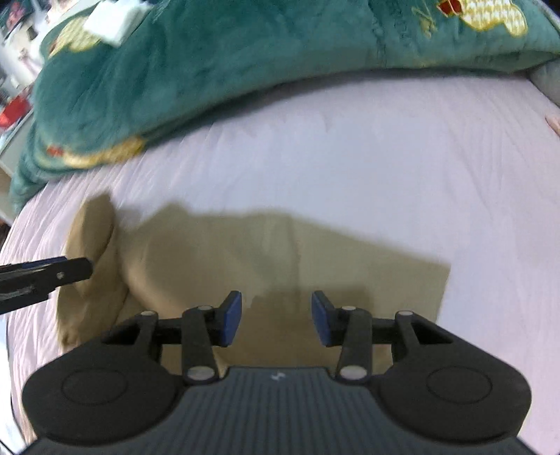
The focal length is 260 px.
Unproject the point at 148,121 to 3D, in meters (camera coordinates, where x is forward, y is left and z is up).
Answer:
(0.321, 0.201, 0.178)

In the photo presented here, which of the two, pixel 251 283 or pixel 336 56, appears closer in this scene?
pixel 251 283

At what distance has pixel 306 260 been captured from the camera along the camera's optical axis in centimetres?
24.4

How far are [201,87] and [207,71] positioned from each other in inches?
0.97

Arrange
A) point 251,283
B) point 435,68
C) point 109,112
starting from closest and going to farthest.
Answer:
point 251,283, point 109,112, point 435,68

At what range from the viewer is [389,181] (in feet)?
0.896

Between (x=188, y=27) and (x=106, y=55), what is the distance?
0.180 m

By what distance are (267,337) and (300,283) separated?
0.057m

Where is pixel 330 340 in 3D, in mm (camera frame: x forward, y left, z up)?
(95, -19, -38)

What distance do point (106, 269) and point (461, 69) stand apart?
713 mm

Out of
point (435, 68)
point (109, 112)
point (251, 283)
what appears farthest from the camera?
point (435, 68)

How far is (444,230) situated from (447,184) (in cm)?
6.7

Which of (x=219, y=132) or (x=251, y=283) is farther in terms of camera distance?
(x=219, y=132)

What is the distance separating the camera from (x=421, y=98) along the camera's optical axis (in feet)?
1.117

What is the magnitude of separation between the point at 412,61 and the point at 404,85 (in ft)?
0.168

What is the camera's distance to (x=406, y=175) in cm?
27.3

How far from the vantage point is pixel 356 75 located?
0.394 metres

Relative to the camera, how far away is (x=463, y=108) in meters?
0.318

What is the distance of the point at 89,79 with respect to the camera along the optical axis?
0.938ft

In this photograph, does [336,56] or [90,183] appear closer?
[336,56]

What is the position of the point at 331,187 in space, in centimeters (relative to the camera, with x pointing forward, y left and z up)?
(28.3, -5.4, 6.0)

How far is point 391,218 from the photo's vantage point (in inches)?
9.87

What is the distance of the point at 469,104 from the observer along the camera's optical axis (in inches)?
12.65
